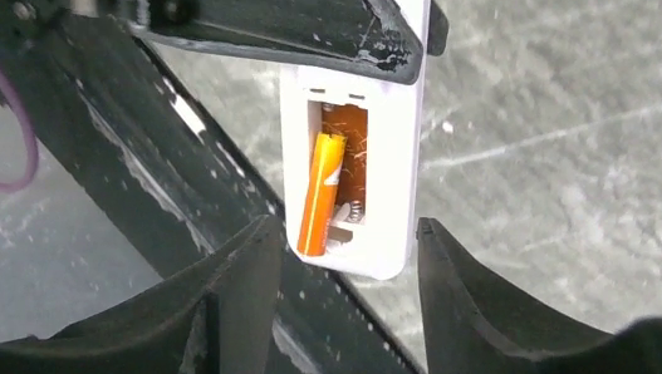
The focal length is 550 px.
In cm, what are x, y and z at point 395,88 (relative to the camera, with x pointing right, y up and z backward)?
(2.0, 3.0, -16.6)

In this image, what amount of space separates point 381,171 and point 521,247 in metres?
0.252

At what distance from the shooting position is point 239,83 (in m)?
0.401

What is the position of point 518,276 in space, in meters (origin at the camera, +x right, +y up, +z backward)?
(0.140, -0.067, -0.402)

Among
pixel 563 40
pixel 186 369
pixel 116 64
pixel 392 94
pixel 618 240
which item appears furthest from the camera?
pixel 116 64

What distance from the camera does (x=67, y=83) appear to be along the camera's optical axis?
42.5 centimetres

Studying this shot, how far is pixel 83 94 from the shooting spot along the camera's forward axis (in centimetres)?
42.6

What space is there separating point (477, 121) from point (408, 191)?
0.209 metres

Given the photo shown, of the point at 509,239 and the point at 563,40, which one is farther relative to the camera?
the point at 509,239

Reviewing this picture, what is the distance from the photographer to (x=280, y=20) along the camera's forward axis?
0.158 m

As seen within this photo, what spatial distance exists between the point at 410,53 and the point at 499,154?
0.246 m

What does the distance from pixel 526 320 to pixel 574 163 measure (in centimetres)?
32.5

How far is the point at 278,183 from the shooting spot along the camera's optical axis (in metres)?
0.419

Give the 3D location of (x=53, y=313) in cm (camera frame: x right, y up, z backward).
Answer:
(-24.3, -11.0, -49.9)

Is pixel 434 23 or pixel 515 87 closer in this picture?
pixel 434 23

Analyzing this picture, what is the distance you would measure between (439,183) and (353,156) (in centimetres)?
21.3

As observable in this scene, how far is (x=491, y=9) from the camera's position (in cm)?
34.8

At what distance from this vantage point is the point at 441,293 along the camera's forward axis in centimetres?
9.0

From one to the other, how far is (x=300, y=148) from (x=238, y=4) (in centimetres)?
5.3

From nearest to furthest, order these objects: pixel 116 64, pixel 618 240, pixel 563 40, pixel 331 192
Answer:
pixel 331 192 < pixel 563 40 < pixel 618 240 < pixel 116 64

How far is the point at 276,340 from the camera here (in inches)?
17.95

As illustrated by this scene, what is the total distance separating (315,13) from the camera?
6.04 inches

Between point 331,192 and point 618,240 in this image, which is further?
point 618,240
